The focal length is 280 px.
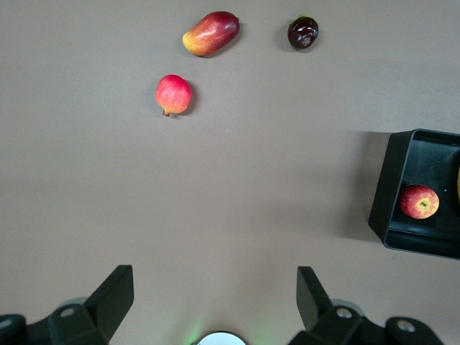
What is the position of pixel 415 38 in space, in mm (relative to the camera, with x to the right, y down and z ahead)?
(384, -286, 578)

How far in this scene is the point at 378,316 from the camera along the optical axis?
693mm

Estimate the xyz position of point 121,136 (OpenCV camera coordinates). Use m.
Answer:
(-0.263, -0.092, 0.661)

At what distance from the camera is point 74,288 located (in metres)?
0.743

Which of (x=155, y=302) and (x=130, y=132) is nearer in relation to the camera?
(x=130, y=132)

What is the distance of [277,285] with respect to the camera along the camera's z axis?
69.7 centimetres

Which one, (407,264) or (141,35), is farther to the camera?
(407,264)

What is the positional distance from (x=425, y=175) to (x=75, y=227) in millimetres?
852

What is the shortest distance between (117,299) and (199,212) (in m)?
0.549

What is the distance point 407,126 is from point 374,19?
0.240m

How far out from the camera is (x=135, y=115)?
0.649 m

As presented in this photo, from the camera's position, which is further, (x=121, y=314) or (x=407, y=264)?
(x=407, y=264)

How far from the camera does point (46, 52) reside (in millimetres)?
639

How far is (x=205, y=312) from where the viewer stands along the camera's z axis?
725 mm

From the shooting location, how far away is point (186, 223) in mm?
686

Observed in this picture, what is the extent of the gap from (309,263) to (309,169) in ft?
0.761

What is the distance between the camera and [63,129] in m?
0.668
